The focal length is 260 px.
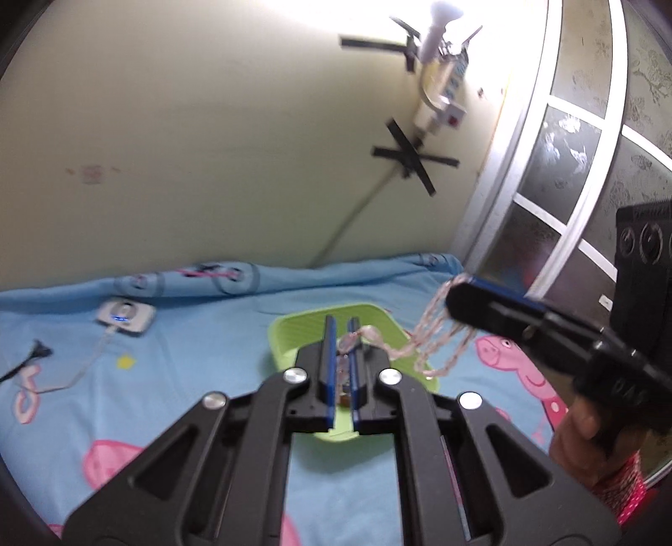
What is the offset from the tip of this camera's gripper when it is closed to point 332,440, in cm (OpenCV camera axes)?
(-0.6, 12.5, 6.9)

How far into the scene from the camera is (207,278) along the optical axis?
34.7cm

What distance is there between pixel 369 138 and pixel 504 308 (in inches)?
13.99

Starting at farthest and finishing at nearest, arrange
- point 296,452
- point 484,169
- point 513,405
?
point 484,169, point 513,405, point 296,452

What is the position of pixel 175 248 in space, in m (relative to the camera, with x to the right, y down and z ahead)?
(-0.239, -0.027, 0.323)

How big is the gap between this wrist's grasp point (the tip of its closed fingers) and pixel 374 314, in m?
0.254

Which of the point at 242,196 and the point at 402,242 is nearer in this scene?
the point at 242,196

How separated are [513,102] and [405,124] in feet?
1.157

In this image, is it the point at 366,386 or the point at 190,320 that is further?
the point at 190,320

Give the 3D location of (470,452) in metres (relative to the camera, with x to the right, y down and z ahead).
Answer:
(0.034, 0.048, 0.048)

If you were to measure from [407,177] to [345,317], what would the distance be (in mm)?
278

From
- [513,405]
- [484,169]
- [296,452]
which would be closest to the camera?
[296,452]

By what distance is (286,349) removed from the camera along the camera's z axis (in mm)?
327

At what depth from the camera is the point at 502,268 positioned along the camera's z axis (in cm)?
59.1

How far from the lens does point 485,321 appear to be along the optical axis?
0.302 feet

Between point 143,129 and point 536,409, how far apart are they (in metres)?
0.722

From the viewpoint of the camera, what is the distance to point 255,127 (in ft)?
0.927

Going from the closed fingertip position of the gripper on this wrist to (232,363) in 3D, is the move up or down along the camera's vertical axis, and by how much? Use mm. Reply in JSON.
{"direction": "down", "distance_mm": 89}

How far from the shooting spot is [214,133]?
262 mm

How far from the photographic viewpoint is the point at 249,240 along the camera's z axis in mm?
381

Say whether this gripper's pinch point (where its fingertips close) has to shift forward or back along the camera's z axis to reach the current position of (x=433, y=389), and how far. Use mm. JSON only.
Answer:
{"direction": "forward", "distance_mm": 140}

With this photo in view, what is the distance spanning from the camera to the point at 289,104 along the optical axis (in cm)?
28.4

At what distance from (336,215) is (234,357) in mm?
274

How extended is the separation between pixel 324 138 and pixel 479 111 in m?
0.373

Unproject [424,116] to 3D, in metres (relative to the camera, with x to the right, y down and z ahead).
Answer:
(0.137, -0.241, 0.349)

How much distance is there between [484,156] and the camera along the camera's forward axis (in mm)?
517

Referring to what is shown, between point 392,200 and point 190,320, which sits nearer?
point 190,320
